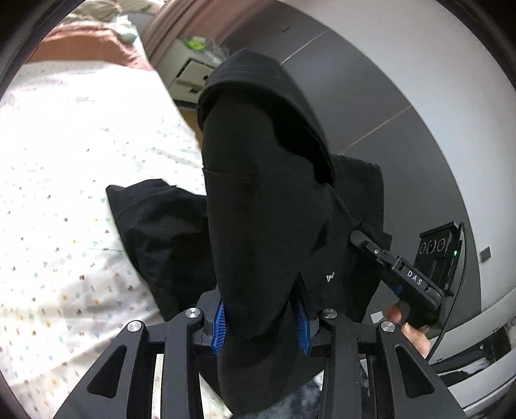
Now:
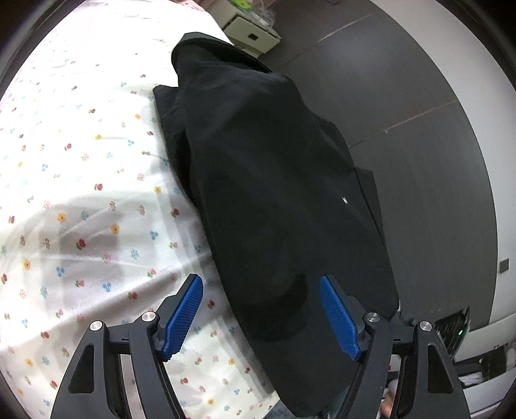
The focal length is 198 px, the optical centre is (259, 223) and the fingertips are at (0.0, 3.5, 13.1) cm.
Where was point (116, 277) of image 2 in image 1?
[102, 329]
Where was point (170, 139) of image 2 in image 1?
[122, 234]
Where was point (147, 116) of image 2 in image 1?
[103, 217]
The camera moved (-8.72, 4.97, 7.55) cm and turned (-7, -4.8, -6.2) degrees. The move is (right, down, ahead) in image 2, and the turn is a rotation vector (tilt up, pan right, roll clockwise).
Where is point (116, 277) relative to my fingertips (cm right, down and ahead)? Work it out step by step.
Same point in image 1: (102, 329)
Lens distortion: too large to triangulate
Depth: about 11.1 cm
Right of the camera: about -10.2 cm
Down from the camera: about 3.8 cm
Offset = (right, down, depth) - fingertips = (-10.2, 3.8, 11.1) - (0.0, 3.5, 13.1) = (-10.2, 0.3, -2.0) cm
Between the fingers? no
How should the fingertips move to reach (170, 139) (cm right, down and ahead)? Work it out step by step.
Same point in image 1: (122, 234)
Lens distortion: too large to triangulate
Depth: about 15.3 cm
Right of the camera: about -8.0 cm
Down from the camera: about -7.5 cm
Offset = (right, down, depth) - fingertips = (-8.0, -7.5, 15.3) - (0.0, 3.5, 13.1) = (-8.0, -11.0, 2.2) cm
Between the fingers? no
